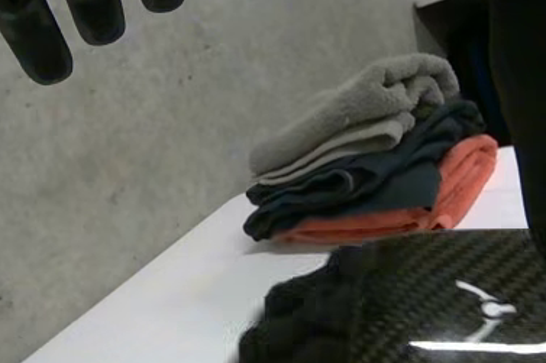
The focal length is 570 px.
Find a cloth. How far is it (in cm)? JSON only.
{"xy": [393, 86], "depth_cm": 54.1}
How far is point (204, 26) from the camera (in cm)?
95.1
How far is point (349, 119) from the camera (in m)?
0.540
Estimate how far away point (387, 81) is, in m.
0.533
